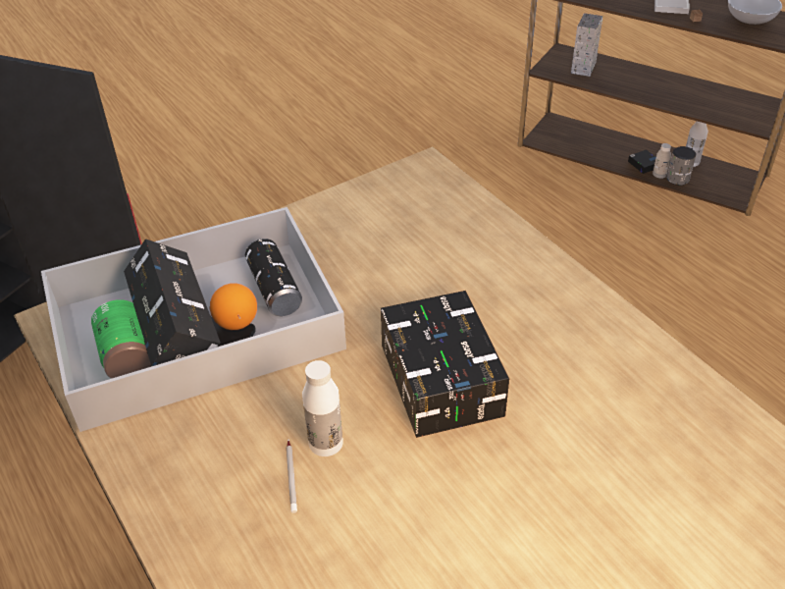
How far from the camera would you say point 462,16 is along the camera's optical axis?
3895 mm

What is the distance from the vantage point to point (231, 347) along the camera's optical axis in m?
1.201

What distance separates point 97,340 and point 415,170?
653 millimetres

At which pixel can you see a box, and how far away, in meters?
(444, 363), 1.164 meters

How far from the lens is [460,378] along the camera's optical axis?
3.756ft

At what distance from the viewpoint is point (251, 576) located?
1.034 m

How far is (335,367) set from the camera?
126.8 centimetres

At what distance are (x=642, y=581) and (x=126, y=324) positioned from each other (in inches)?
29.43

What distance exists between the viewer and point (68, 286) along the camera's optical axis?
1.346 m

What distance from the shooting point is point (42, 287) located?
8.069ft

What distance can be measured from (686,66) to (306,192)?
5.451 feet

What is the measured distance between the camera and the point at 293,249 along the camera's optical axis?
1.438 metres

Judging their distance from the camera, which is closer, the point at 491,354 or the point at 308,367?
the point at 308,367

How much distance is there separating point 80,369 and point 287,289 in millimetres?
314

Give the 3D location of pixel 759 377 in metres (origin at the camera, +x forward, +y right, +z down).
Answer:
(2.359, 0.972, 0.219)

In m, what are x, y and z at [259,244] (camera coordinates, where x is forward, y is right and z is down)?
(1.381, -0.206, -0.077)

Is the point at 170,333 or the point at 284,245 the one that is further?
the point at 284,245

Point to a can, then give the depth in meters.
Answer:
[273,277], 1.327 meters

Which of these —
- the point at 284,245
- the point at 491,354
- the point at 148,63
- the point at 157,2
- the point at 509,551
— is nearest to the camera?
the point at 509,551
